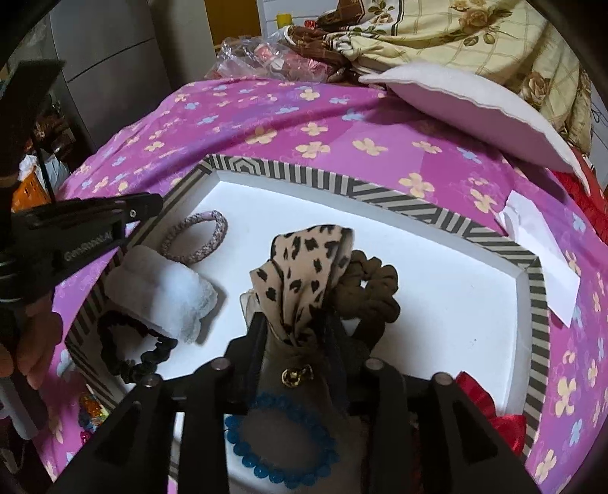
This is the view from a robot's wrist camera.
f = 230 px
Say how far the fluffy white scrunchie at [171, 300] is from the leopard-print bow at [304, 273]. Tell me briefly.
=> Best guess: 8.0 cm.
Is the leopard-print bow at [304, 273] more distant from the camera than 9 cm? Return a boolean.
=> True
depth of the fluffy white scrunchie at [171, 300]
Tell me briefly.
=> Maybe 12.3 cm.
what's the real distance the point at [287, 295] to the glossy gold metal bell at [290, 376]
Tell me briefly.
=> 4.7 cm or so.
Please give distance of the point at [187, 322] from the point at [261, 428]. Answer in a sentence.
=> I'd say 7.8 cm.
Is the gap between the camera and the point at [301, 129] smaller than 10 cm? Return a boolean.
=> False
